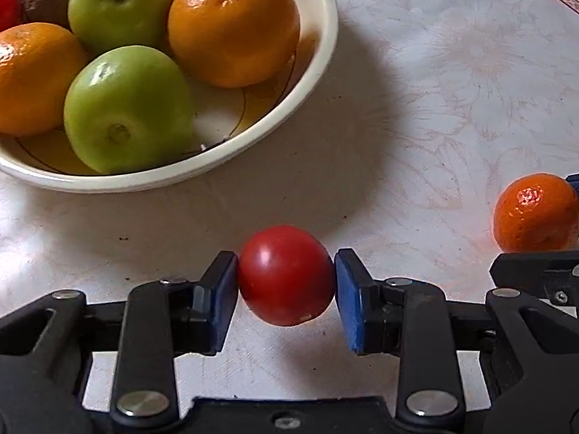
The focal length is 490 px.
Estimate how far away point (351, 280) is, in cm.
12.7
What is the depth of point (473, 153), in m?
0.227
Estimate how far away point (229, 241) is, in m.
0.200
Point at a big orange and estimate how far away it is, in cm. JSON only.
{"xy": [19, 77], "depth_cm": 18.8}
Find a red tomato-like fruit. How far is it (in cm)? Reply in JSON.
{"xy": [286, 272], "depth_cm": 14.6}
